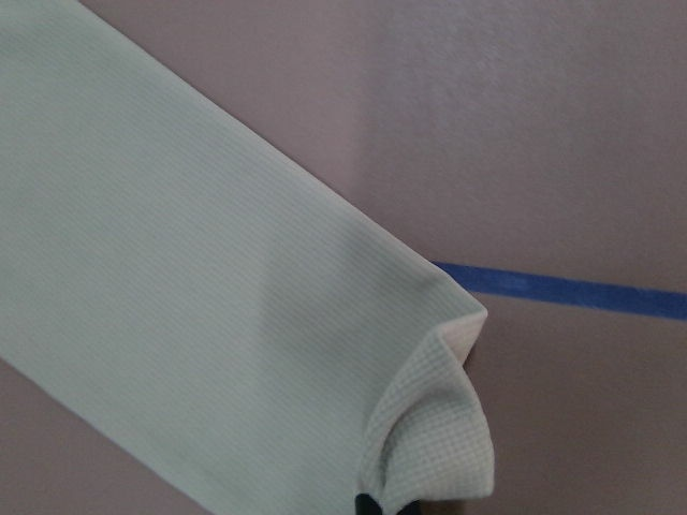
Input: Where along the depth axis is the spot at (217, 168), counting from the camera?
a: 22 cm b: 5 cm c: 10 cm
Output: a
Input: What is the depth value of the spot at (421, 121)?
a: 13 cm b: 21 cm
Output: b
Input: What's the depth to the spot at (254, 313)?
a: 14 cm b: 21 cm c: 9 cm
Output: b
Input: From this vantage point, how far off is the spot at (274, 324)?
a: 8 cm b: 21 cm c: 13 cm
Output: b
